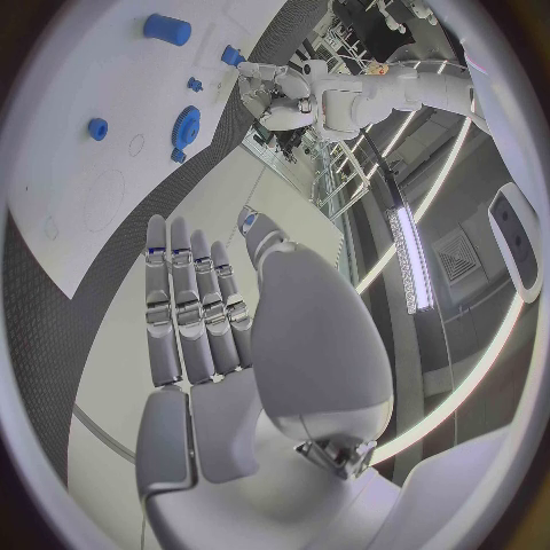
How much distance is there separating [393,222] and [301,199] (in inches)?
32.24

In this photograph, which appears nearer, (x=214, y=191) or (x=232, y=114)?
(x=232, y=114)

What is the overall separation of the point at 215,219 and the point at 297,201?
67.3 cm

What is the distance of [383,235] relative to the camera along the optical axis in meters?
2.286

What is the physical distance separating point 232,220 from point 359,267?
7.815ft

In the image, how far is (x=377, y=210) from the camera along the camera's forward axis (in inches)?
99.13

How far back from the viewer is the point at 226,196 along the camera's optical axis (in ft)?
3.520

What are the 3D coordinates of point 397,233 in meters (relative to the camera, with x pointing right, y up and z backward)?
(0.552, 0.148, -0.536)

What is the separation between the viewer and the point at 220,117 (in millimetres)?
294

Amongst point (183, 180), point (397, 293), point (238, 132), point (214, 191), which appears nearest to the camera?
point (183, 180)

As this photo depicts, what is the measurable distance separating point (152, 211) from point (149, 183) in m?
0.085

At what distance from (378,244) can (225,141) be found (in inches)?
112.00

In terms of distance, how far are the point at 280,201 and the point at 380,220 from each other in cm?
232.7

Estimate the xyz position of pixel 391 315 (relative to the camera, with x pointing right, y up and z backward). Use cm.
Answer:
(177.2, -47.6, -184.5)

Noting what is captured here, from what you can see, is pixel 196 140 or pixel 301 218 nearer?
pixel 196 140

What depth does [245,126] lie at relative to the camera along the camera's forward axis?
0.558 m

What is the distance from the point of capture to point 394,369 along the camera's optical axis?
153.8 centimetres

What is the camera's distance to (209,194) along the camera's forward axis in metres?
1.007

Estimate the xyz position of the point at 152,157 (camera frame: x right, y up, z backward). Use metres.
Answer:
(-0.171, 0.137, -0.161)

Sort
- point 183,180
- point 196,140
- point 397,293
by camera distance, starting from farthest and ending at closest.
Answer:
1. point 397,293
2. point 183,180
3. point 196,140

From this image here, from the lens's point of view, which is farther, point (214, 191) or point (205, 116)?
point (214, 191)

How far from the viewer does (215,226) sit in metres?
1.047

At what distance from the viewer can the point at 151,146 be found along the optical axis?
14.4cm
